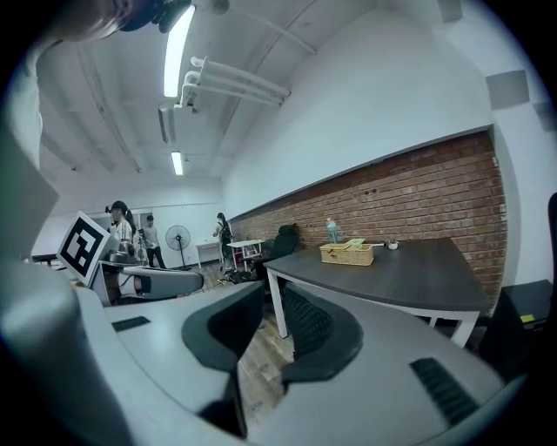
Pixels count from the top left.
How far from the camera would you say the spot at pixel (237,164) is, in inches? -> 126.2 inches from the camera.
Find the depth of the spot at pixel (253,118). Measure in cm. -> 218.6 centimeters from the camera.
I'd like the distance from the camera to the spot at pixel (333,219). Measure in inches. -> It's 54.0 inches away.
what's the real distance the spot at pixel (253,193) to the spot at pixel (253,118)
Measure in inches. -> roughly 60.1 inches
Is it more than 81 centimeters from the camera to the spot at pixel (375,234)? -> Yes.
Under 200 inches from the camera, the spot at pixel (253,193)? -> Yes.
